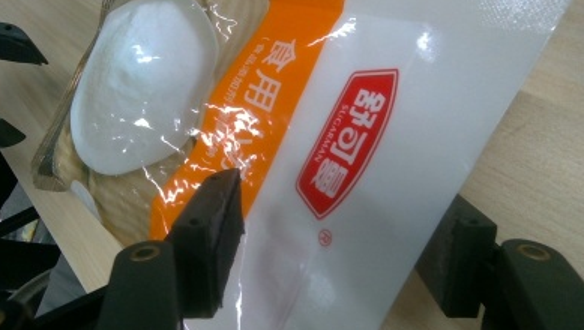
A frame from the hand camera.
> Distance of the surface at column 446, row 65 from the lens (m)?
0.087 m
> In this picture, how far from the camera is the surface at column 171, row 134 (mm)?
138 mm
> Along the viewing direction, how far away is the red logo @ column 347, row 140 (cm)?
10.1 cm
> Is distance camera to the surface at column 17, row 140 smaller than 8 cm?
no
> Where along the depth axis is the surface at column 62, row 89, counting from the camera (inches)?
9.0 in
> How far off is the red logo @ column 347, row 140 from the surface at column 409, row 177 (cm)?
2.3 cm
